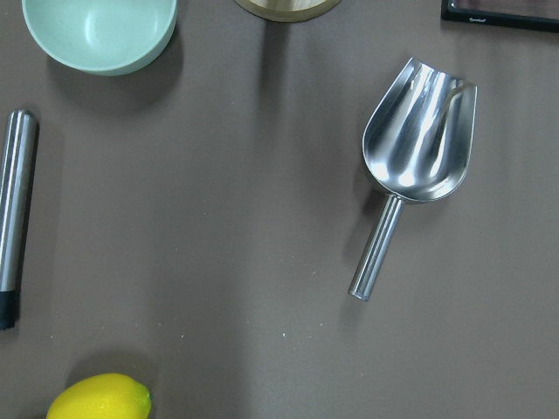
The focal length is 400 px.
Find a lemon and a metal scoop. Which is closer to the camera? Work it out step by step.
Lemon: at (106, 396), depth ≈ 33.6 cm
Metal scoop: at (417, 135), depth ≈ 38.1 cm
Comparison: 33.6 < 38.1
Closer to the camera: lemon
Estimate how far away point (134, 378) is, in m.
0.386
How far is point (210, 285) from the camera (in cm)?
39.2
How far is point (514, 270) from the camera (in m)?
0.395
